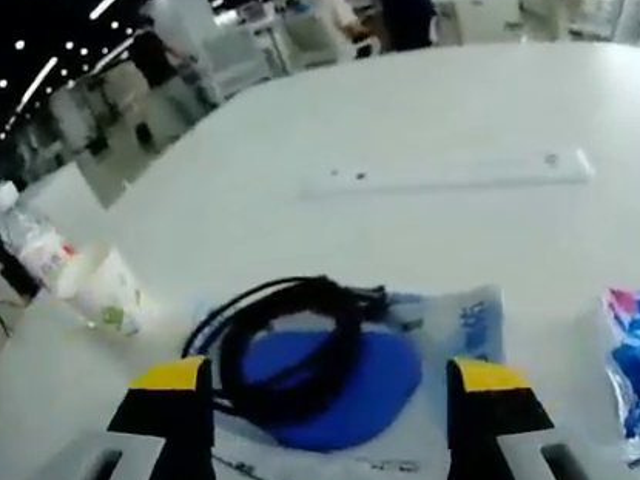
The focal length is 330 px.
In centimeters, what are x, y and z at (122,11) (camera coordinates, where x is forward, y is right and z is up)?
(329.7, -297.9, 331.4)

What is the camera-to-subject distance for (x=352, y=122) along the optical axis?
44.6 cm

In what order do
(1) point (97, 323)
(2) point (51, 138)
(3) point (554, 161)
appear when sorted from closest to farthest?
(1) point (97, 323) < (3) point (554, 161) < (2) point (51, 138)

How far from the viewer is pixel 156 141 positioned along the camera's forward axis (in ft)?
13.078

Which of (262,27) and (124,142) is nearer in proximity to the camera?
(262,27)

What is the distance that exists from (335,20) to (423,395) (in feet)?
7.078

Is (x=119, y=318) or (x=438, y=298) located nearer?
(x=438, y=298)

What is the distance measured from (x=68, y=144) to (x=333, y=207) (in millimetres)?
5089

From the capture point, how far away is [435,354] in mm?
158

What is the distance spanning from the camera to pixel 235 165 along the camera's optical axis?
0.463 metres

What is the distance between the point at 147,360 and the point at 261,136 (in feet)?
1.325

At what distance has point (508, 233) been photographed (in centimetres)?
21.1

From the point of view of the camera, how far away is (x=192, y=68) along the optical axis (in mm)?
2771

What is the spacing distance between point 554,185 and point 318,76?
2.195 feet

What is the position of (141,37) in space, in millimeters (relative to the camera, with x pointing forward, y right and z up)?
(2483, -1840, 2009)

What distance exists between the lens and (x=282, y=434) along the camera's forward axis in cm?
15.2

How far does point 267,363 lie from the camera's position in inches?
7.33

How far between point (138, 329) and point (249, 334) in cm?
11.5

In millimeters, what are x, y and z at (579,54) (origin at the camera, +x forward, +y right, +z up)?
(444, 551, 383)

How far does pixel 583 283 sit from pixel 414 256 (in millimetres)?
124

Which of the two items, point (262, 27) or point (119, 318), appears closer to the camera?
point (119, 318)

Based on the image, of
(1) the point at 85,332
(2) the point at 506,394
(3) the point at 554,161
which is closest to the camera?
(2) the point at 506,394

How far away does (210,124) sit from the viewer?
0.728 metres
